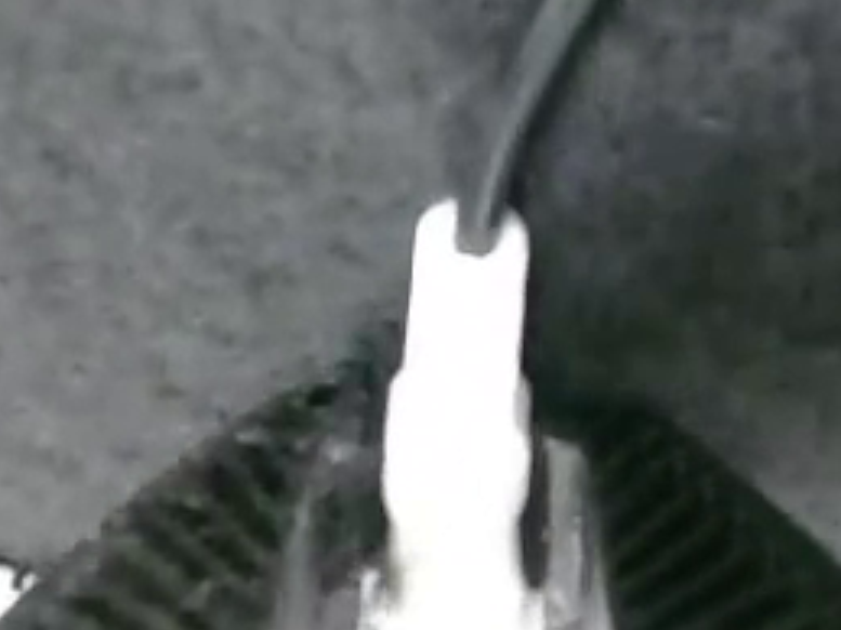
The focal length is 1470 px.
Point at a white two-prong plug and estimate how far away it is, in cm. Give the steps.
Pixel: (465, 316)
Edge pixels: (381, 477), (530, 477)
Apparent size = 530 - 381 = 149 px
Actual size ≈ 1.2 cm
Depth = focal length · actual size / apparent size = 1470 · 1.2 / 149 = 11.8 cm
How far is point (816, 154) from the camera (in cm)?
9.9
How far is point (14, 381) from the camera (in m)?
0.14
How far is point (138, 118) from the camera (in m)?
0.11
